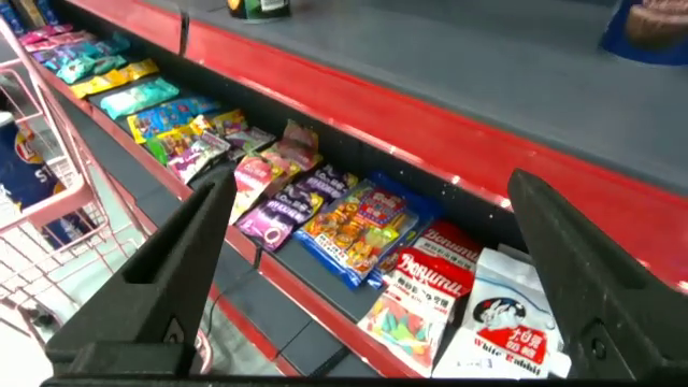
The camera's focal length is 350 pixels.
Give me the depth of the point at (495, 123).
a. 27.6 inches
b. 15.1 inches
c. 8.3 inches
c
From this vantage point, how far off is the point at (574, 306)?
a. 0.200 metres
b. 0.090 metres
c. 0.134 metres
b
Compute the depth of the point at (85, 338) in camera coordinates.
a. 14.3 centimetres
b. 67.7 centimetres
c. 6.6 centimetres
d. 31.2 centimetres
c
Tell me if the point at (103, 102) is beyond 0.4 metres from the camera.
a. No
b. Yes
b
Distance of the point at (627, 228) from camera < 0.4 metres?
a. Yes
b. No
a
